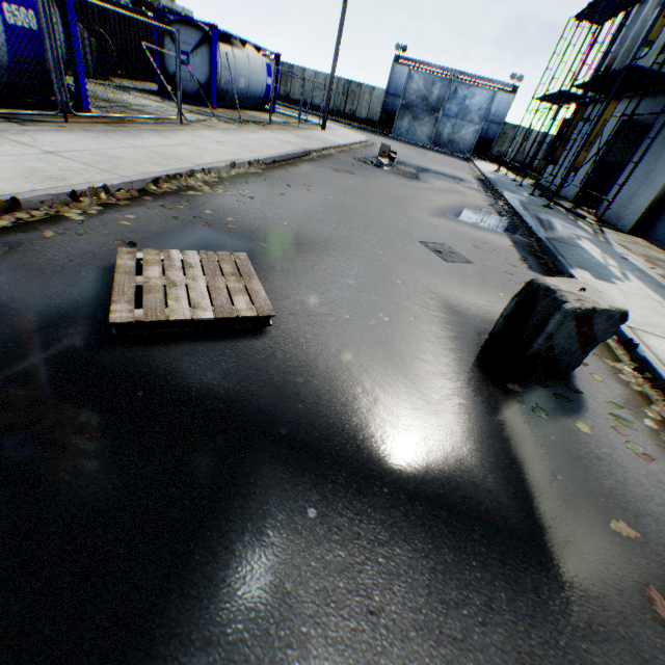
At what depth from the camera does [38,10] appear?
19.7 ft

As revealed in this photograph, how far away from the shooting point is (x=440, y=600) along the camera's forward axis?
1.68 m

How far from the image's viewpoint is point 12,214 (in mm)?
3748

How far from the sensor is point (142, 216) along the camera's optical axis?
462 cm

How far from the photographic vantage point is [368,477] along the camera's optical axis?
2148 mm

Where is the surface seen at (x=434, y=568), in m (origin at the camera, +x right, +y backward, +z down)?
(0.55, -1.79, 1.28)

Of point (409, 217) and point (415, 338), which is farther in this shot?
point (409, 217)

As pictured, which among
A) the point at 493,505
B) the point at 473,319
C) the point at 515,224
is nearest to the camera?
the point at 493,505

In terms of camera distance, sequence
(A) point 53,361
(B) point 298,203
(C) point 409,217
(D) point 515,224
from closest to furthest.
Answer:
(A) point 53,361
(B) point 298,203
(C) point 409,217
(D) point 515,224

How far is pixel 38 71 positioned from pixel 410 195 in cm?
936

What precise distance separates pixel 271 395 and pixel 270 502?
0.81 metres

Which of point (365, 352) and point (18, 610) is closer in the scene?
point (18, 610)

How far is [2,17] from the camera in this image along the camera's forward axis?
20.2 feet

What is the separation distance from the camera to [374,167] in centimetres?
1345

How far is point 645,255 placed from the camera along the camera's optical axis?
999 centimetres

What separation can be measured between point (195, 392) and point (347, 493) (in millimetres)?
1259

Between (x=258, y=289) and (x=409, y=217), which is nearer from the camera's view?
(x=258, y=289)

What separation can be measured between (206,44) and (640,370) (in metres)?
18.9

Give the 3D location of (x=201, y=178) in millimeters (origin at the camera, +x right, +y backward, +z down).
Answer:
(-2613, -6609, -3067)

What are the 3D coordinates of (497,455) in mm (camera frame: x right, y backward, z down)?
(1260, -2543, 942)

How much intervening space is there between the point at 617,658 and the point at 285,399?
227cm

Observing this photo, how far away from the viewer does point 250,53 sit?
679 inches

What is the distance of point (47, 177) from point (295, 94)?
37.8 m
